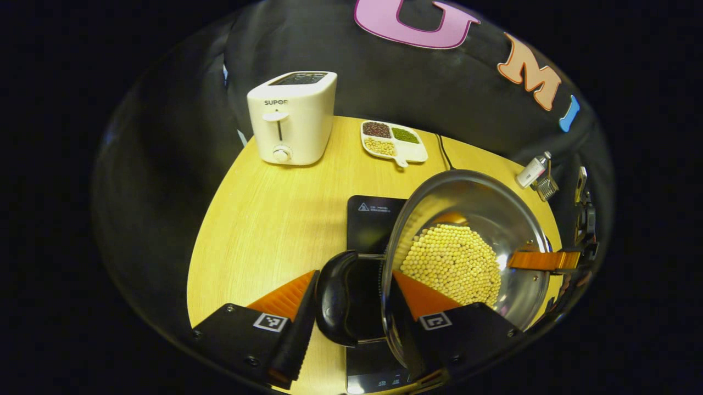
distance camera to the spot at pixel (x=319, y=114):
0.230 m
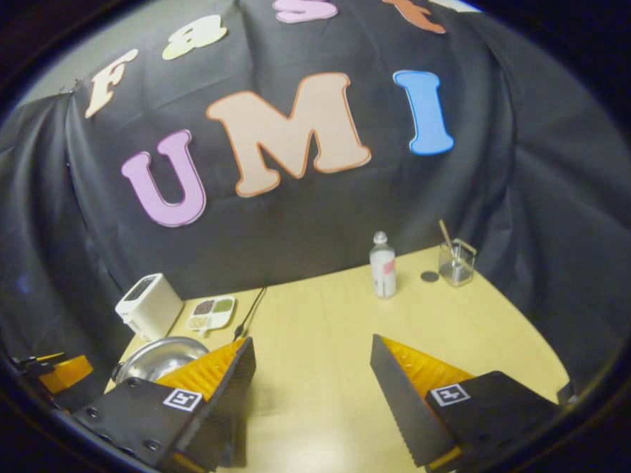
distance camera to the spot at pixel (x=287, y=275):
0.713 m
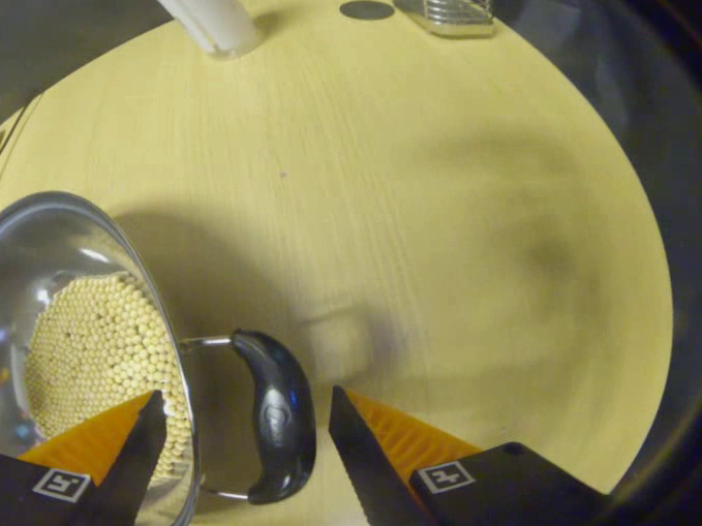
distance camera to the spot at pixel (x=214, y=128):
0.222 m
